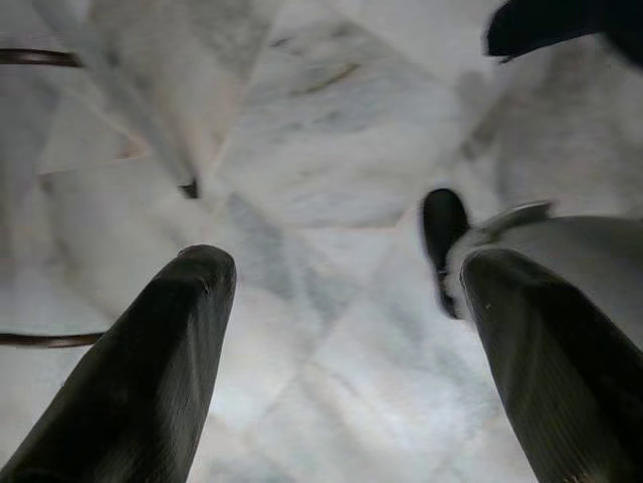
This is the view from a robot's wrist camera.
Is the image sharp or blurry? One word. Blurry
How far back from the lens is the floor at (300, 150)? 24.8 inches
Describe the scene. Two dark gripper fingers point into view above a pale floor with grey, marble-like patterning. On the right, a person's shoe and light-coloured clothing are partly visible, with a dark shape in the upper corner. On the left are a slim grey leg-like bar with a dark tip and two thin brown curved pieces at the edge.
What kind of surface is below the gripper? A marble-look tiled floor
